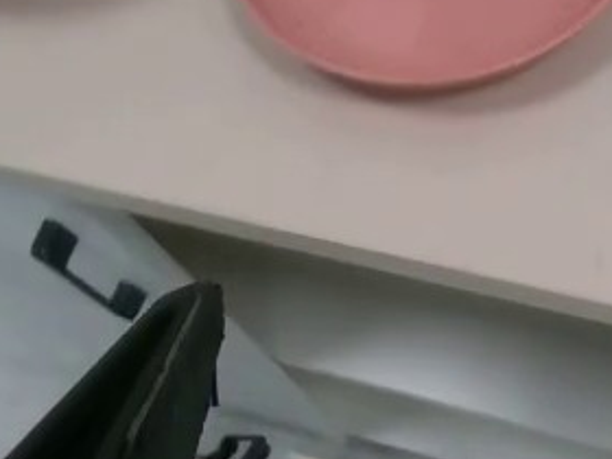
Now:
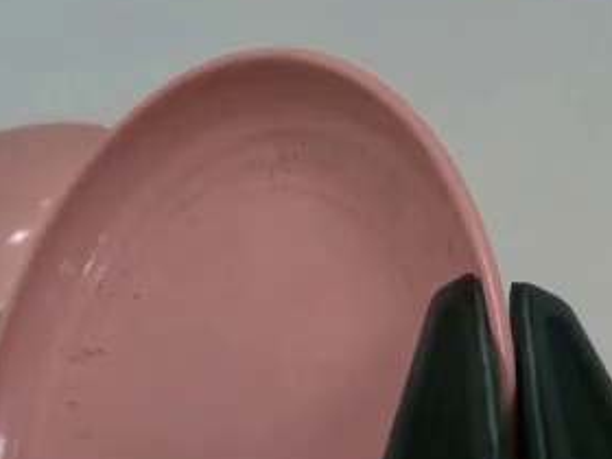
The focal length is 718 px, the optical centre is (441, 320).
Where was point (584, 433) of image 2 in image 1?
on the gripper
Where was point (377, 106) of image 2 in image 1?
out of view
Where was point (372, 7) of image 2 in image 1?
out of view
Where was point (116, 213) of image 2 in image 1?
out of view
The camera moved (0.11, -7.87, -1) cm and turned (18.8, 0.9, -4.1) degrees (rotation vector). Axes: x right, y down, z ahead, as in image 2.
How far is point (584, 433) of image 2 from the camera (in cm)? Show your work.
Same point in image 1: it moves with the camera, so can't triangulate
Estimated depth ≈ 9.2 cm
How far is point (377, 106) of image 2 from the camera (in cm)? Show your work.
Same point in image 1: out of view, so can't triangulate
Estimated depth ≈ 14.2 cm
